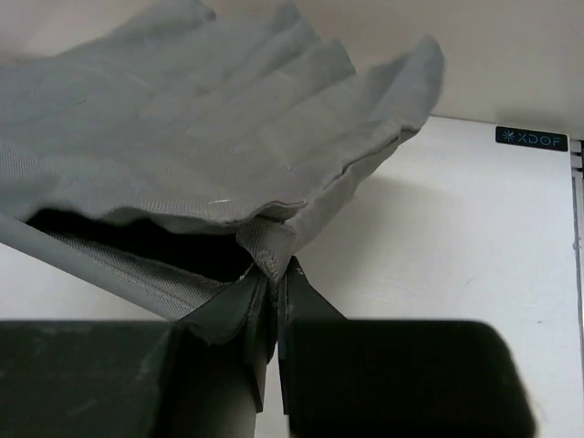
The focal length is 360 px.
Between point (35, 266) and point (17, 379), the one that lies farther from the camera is point (35, 266).
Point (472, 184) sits 56.0 cm from the camera.
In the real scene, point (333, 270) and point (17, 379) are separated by 51.1 cm, point to point.
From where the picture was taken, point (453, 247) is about 52.7 cm away.
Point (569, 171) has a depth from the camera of 55.3 cm.
